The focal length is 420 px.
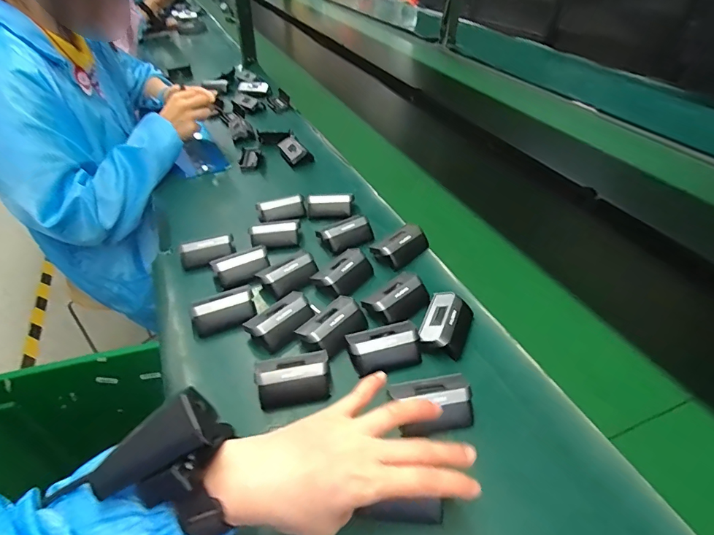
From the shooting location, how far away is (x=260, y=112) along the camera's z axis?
3.223 feet

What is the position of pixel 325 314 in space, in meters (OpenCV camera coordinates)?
(-0.035, 0.054, 0.474)

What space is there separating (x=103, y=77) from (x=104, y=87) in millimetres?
34

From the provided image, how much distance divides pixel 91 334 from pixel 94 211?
512 millimetres

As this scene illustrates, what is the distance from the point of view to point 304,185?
0.789m

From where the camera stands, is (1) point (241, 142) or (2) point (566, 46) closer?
(1) point (241, 142)

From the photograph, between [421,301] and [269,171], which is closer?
[421,301]

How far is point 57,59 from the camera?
68.2cm

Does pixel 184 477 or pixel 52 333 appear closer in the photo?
pixel 184 477

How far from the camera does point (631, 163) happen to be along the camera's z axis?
0.830 metres

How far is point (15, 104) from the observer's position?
1.978ft

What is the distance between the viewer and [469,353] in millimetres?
451

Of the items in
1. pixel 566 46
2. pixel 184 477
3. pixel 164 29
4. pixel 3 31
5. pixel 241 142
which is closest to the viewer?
pixel 184 477

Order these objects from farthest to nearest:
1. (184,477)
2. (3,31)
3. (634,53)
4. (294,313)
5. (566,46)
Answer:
1. (566,46)
2. (634,53)
3. (3,31)
4. (294,313)
5. (184,477)

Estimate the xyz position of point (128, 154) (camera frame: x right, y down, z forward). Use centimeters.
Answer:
(-40.0, -19.7, 73.2)

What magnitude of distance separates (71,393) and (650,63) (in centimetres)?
157.5

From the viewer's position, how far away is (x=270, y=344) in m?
0.452

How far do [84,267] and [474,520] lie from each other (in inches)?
31.35

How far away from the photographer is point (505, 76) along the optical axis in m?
1.180

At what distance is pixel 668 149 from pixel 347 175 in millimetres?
651

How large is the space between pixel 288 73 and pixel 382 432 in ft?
3.998

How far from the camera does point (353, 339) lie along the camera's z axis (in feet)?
1.462

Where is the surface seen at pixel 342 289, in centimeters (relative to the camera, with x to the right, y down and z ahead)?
(-1.8, 2.7, 51.7)
